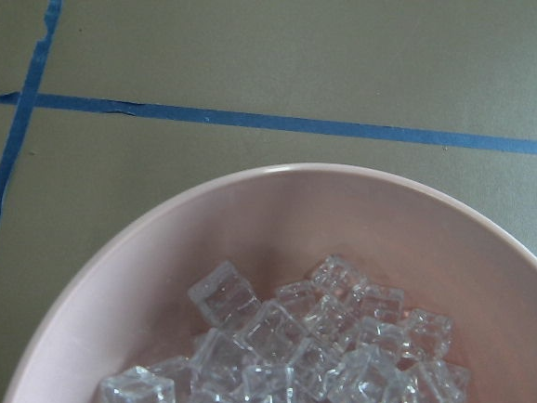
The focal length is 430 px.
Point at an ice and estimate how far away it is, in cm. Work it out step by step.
Location: (228, 302)
Opposite edges: (207, 275), (245, 323)
Apparent span = √((245 − 207)² + (323 − 275)²) = 61 px
True span ≈ 2.8 cm
Depth = focal length × true span / apparent span = 430 × 2.8 / 61 = 19.7 cm
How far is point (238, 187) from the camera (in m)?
0.159
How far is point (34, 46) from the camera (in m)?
0.285
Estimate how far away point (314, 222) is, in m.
0.186
